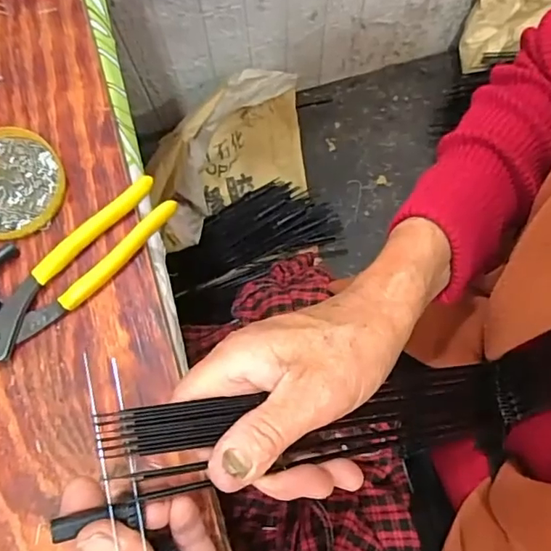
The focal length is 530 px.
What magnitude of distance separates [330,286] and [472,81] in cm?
88.3

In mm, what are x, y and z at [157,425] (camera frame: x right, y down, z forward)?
(-54, 69, 237)

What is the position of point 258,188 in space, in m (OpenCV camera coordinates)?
(-0.037, -0.194, 1.207)

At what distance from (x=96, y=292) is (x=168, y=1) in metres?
0.76

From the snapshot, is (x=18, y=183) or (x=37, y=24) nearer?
(x=18, y=183)

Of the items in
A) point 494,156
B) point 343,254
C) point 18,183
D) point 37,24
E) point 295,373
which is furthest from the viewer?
point 343,254

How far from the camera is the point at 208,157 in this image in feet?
3.81

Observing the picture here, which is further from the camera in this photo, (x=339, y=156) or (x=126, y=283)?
(x=339, y=156)

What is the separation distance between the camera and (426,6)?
1.15 m

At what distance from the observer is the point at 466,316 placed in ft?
1.30

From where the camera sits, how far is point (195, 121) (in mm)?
1059

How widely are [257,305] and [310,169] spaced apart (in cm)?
69.6

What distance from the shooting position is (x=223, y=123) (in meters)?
1.14

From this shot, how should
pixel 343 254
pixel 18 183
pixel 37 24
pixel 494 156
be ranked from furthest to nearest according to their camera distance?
pixel 343 254 → pixel 37 24 → pixel 18 183 → pixel 494 156

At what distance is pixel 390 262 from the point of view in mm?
273

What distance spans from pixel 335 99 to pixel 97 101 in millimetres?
950

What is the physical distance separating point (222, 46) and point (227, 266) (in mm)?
439

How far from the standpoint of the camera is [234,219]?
3.786ft

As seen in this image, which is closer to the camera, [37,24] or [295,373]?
[295,373]

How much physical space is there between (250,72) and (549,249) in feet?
3.39

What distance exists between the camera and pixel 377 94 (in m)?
1.29

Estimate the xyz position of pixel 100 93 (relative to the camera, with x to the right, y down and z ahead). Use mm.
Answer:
(-136, -141, 429)

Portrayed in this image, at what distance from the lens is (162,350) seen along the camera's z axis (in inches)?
14.58
